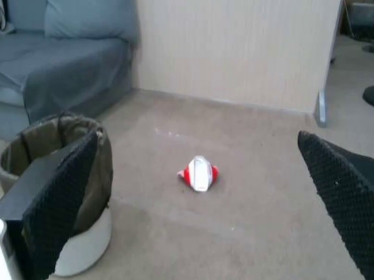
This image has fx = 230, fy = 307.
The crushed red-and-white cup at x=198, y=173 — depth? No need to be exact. Approx. 0.84 m
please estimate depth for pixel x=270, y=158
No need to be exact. Approx. 1.02 m
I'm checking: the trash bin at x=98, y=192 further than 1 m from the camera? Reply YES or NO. NO
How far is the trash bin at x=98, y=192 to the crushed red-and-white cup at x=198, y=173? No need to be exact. Approx. 0.38 m
